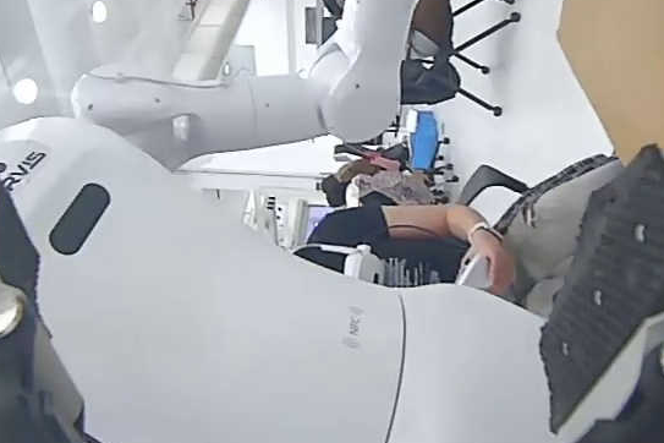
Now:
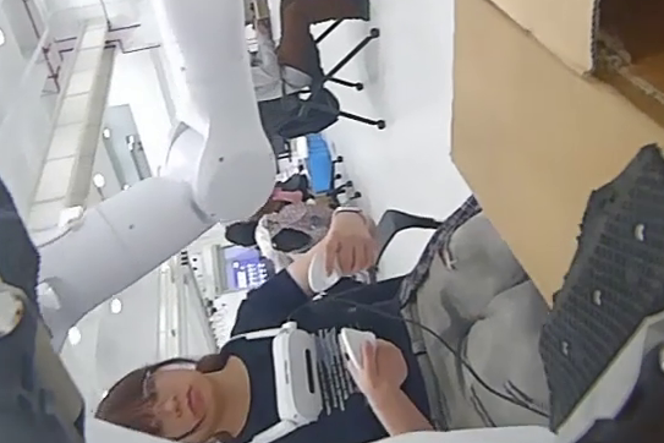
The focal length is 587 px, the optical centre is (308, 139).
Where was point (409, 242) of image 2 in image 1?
[496, 198]
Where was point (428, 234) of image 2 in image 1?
[515, 196]
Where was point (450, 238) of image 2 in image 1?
[536, 199]
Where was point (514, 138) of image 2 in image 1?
[614, 0]
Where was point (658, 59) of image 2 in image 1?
out of view
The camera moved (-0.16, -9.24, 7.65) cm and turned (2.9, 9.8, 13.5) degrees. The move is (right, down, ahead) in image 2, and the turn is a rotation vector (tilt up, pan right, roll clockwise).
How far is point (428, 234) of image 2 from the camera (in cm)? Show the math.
Match in image 1: (515, 196)
Lens distortion: small
Corrected for the turn = (515, 196) rotated by (-2.9, -9.8, -13.5) degrees = (420, 186)
Disparity in y = 186 − 234 = -48 px
Pixels from centre = 186 − 139 = 47 px
Depth = (focal length × move down − pixels from centre × move ahead) / disparity = (587 × (-9.24) − 47 × 7.65) / (-48) = (-5423.88 − 359.55) / (-48) = -5783.43 / (-48) = 120.5 cm
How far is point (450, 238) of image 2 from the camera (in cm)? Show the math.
Match in image 1: (536, 199)
Lens distortion: small
Corrected for the turn = (536, 199) rotated by (-2.9, -9.8, -13.5) degrees = (439, 184)
Disparity in y = 184 − 238 = -54 px
Pixels from centre = 184 − 139 = 45 px
Depth = (focal length × move down − pixels from centre × move ahead) / disparity = (587 × (-9.24) − 45 × 7.65) / (-54) = (-5423.88 − 344.25) / (-54) = -5768.13 / (-54) = 106.8 cm
